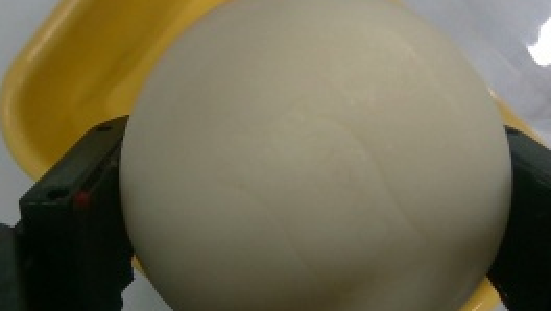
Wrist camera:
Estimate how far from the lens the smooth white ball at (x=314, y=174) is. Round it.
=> roughly 7 centimeters
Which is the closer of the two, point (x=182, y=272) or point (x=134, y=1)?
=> point (x=182, y=272)
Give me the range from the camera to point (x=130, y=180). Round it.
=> roughly 8 centimeters
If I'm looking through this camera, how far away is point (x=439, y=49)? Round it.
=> roughly 7 centimeters
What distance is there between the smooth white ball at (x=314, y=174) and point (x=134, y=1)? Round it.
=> roughly 8 centimeters
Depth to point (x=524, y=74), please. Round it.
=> roughly 14 centimeters
